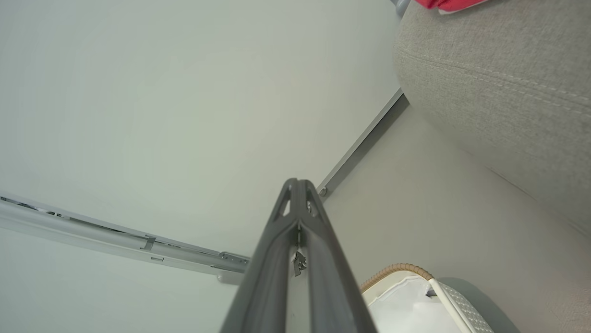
more remote of the point at column 308, row 127 and the point at column 515, row 299:
point at column 308, row 127
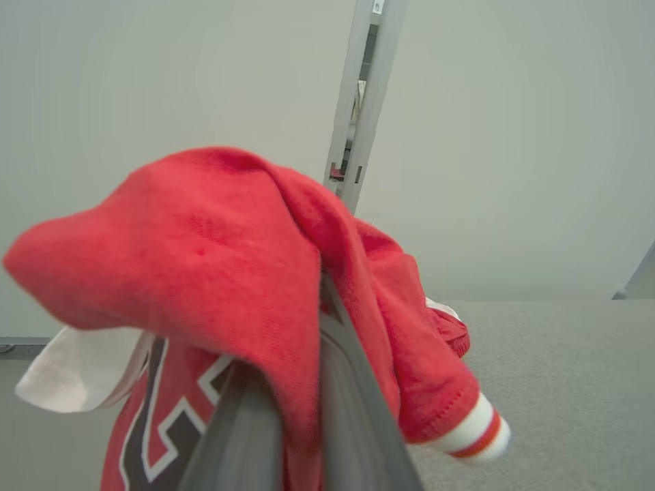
more remote of the point at column 324, row 167 and the point at column 582, row 144:
point at column 582, row 144
